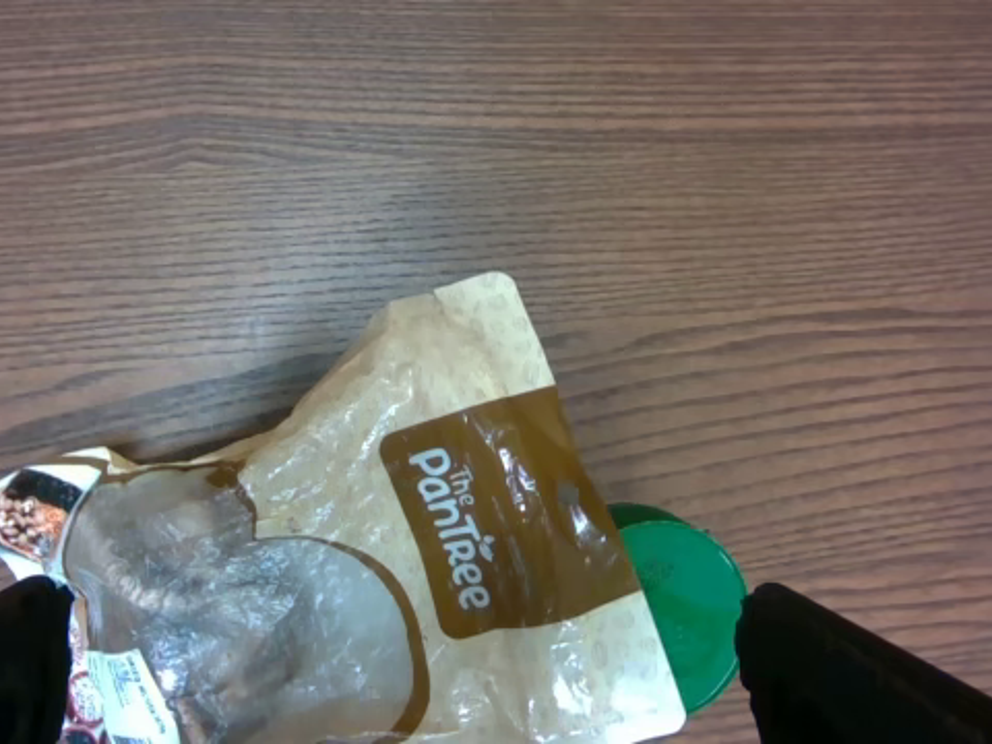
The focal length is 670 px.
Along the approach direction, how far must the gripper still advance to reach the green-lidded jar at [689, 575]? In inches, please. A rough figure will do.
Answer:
4 inches
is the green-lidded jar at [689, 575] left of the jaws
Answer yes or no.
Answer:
No
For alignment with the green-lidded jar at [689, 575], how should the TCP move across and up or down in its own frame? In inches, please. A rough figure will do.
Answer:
Right: 3 inches and down: 3 inches
